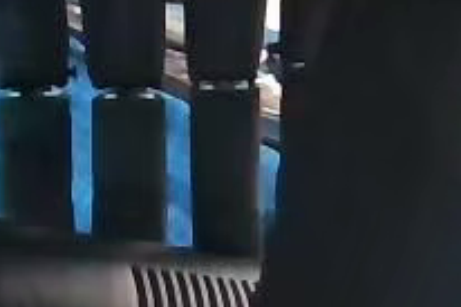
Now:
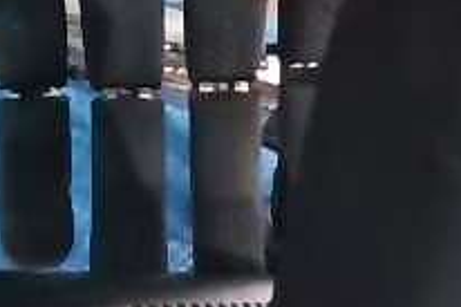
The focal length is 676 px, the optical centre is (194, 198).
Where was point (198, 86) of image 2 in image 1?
on the gripper
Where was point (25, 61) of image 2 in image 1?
on the gripper
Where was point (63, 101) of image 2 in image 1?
on the gripper
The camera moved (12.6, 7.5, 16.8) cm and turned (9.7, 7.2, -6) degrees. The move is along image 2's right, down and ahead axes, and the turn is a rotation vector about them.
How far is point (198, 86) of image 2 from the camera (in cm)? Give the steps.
In image 1: it moves with the camera, so can't triangulate
Depth ≈ 14.2 cm
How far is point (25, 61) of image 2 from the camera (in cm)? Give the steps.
In image 1: it moves with the camera, so can't triangulate
Depth ≈ 13.7 cm
